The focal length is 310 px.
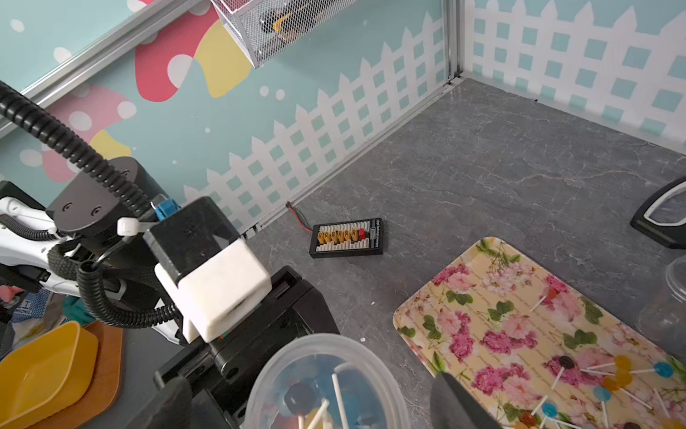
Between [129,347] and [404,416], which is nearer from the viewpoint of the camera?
[404,416]

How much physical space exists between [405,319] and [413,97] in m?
0.589

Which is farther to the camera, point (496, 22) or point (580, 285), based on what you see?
point (496, 22)

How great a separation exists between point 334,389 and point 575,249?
20.28 inches

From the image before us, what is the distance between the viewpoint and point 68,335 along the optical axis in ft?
1.992

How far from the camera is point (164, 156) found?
22.99 inches

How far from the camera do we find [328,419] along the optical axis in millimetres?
96

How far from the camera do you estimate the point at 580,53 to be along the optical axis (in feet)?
2.027

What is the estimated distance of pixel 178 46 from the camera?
509mm

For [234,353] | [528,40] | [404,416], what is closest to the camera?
[404,416]

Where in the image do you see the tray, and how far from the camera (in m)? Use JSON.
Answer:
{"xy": [485, 322], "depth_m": 0.456}

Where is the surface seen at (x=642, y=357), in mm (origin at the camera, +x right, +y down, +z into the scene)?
(343, 156, 394)

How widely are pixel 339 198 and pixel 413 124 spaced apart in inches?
9.88

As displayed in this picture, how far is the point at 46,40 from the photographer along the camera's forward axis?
0.413 metres

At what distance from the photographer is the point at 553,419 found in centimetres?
37.3

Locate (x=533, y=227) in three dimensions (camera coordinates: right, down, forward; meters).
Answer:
(0.299, 0.021, 0.528)

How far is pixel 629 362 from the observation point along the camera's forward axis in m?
0.387

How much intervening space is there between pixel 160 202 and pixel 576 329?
0.501 meters
